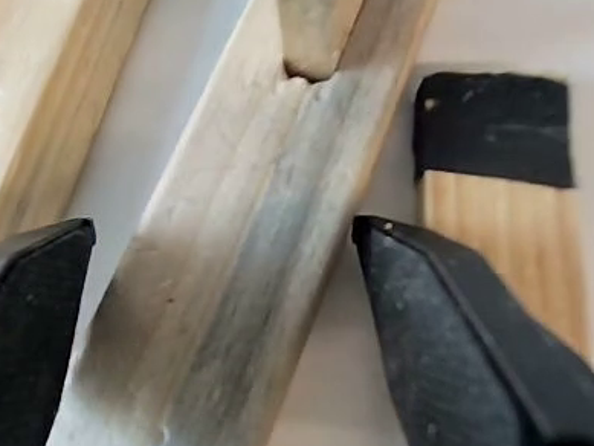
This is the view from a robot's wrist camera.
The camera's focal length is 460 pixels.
Give me the range from the camera to the spot at pixel x=141, y=257. I need it in centimeters. 9.3
Give me the range from the camera to the crossbar-fitted leg at x=264, y=193. I need it in centimeters. 9.4
Give me the range from the camera to the spot at pixel x=283, y=286. I need it in centimeters. 8.9
Give me the range from the camera to the spot at pixel x=541, y=307. I need it in centimeters. 9.1
Give me the range from the camera to the spot at pixel x=524, y=315. I need it in centimeters. 6.6
Give me the range from the camera to the spot at pixel x=238, y=115. I need it in centimeters. 10.0
